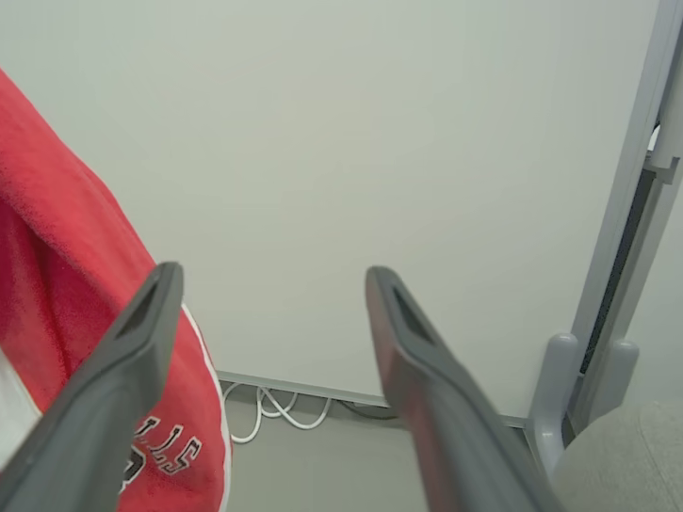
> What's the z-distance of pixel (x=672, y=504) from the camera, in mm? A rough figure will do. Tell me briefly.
Pixel (x=672, y=504) has a depth from the camera of 332mm.
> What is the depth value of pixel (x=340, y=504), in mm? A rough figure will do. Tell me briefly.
The depth at pixel (x=340, y=504) is 681mm.
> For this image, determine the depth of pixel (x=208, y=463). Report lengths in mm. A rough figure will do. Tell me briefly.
The distance from the camera to pixel (x=208, y=463) is 189mm.
